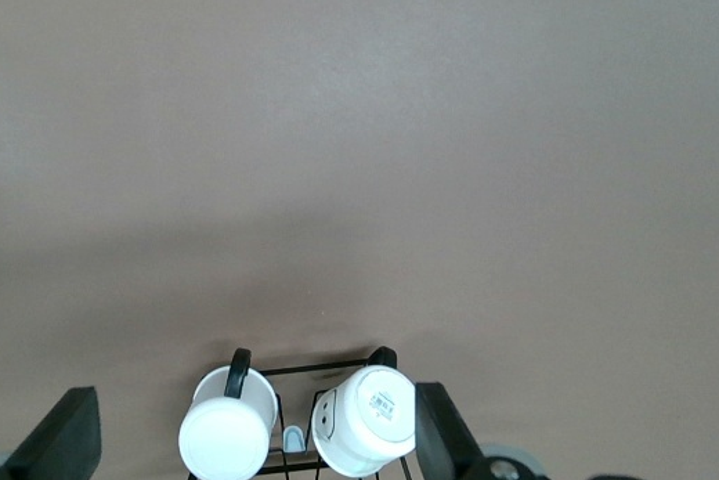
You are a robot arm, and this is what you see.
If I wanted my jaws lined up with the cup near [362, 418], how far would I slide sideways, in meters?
Seen from the wrist camera, the cup near [362, 418] is offset from the fingertips by 0.078m to the right.
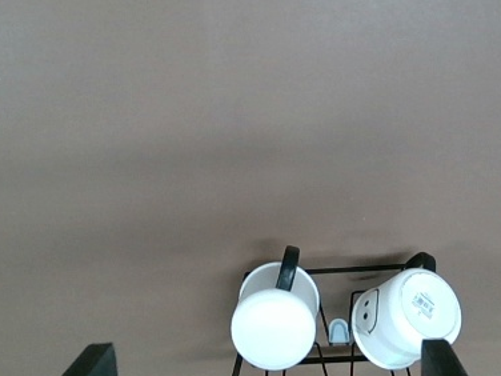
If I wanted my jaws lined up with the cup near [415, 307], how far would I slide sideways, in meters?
Seen from the wrist camera, the cup near [415, 307] is offset from the fingertips by 0.126m to the right.
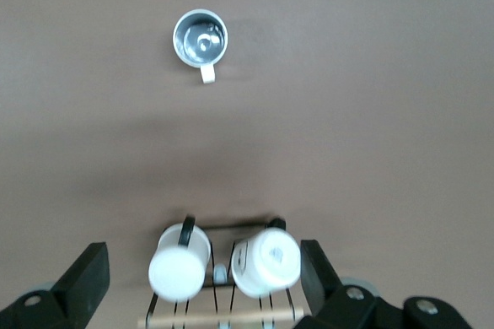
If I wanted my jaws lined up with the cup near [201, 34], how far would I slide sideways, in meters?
Seen from the wrist camera, the cup near [201, 34] is offset from the fingertips by 0.028m to the left.
